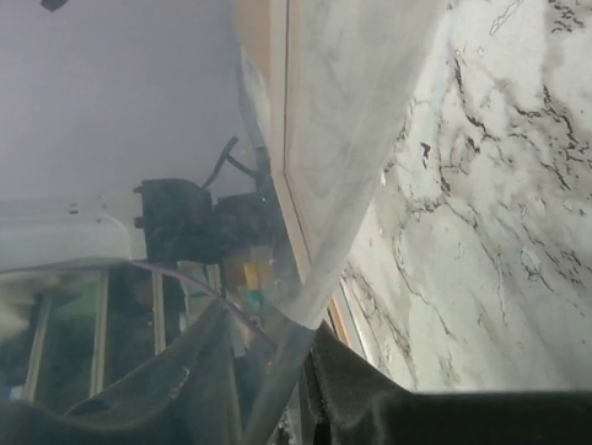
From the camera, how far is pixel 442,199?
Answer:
16.7 cm.
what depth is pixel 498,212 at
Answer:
13.6 cm.
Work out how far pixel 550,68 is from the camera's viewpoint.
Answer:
10.8 cm.
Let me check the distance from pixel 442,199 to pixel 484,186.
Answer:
2.6 cm.
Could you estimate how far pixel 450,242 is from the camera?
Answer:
16.6 cm.
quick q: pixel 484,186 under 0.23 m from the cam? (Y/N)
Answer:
Y.
